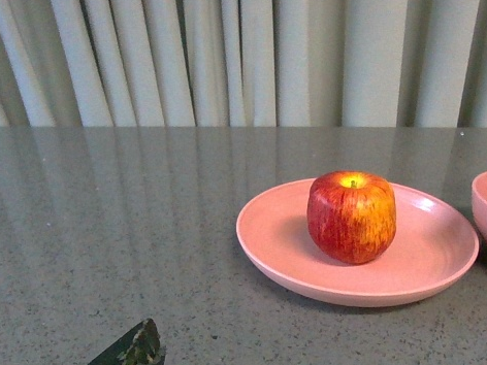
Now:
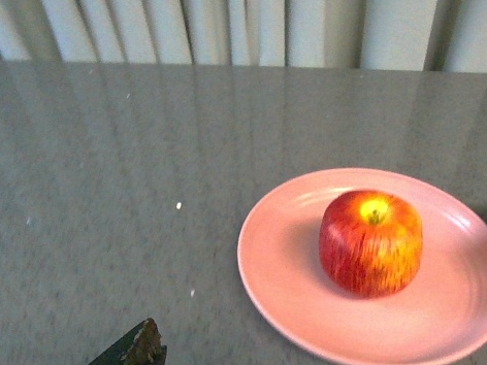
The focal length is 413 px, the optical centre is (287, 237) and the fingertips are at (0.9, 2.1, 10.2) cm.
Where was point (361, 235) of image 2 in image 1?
[341, 193]
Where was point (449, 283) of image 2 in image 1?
[425, 253]
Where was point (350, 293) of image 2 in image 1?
[337, 260]
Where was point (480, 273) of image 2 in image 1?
[452, 245]
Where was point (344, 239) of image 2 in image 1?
[326, 199]
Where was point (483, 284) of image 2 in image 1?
[455, 251]
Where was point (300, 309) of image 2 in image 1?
[294, 267]
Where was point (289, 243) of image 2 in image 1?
[282, 232]
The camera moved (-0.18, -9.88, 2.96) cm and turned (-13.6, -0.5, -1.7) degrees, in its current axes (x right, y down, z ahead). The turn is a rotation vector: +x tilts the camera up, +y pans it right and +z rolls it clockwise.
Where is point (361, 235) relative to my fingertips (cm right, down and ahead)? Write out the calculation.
Same point in image 1: (341, 193)
Lens distortion: small
Corrected for the turn = (341, 193) rotated by (13.6, 0.5, 1.7) degrees = (351, 91)
Shift in y = 91 - 235 = -144 px
Pixels from centre = 91 - 237 = -146 px
Depth = (focal length * move down - pixels from centre * move ahead) / shift = (413 * (-9.88) - (-146) * 2.96) / (-144) = (-4080.44 - (-432.16)) / (-144) = -3648.28 / (-144) = 25.3 cm
Right of the camera = (x - centre x) * depth / focal length = (361 - 287) * 25.3 / 413 = 4.5 cm
Down from the camera = (y - centre y) * depth / focal length = (235 - 237) * 25.3 / 413 = -0.1 cm
From the fingertips = (right, down, depth) - fingertips = (4.5, -0.1, 25.3) - (0.9, 2.1, 10.2) = (3.6, -2.2, 15.1) cm
Between the fingers? no
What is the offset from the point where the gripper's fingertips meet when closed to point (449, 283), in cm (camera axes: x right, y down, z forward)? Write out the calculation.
Same point in image 1: (425, 253)
Lens distortion: small
Corrected for the turn = (425, 253) rotated by (13.6, 0.5, 1.7) degrees = (433, 158)
Shift in y = 158 - 283 = -125 px
Pixels from centre = 158 - 237 = -79 px
Depth = (focal length * move down - pixels from centre * move ahead) / shift = (413 * (-9.88) - (-79) * 2.96) / (-125) = (-4080.44 - (-233.84)) / (-125) = -3846.6 / (-125) = 30.8 cm
Right of the camera = (x - centre x) * depth / focal length = (449 - 287) * 30.8 / 413 = 12.1 cm
Down from the camera = (y - centre y) * depth / focal length = (283 - 237) * 30.8 / 413 = 3.4 cm
From the fingertips = (right, down, depth) - fingertips = (12.1, 3.4, 30.8) - (0.9, 2.1, 10.2) = (11.2, 1.3, 20.6) cm
Between the fingers? no
